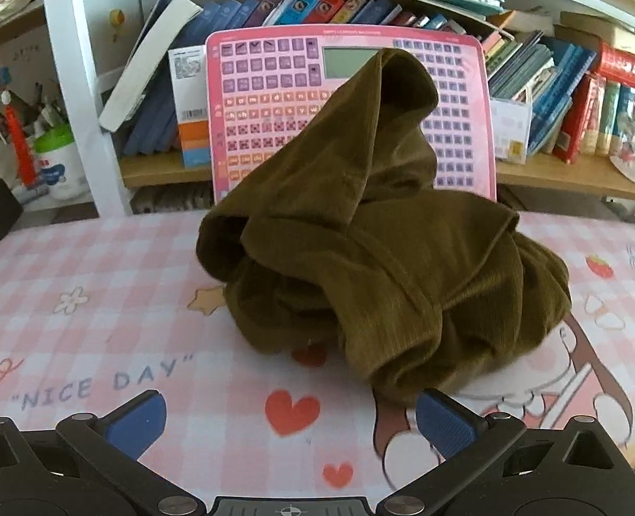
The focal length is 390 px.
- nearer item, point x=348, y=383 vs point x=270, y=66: Point x=348, y=383.
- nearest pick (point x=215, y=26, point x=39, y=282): Point x=39, y=282.
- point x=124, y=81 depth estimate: 0.338 m.
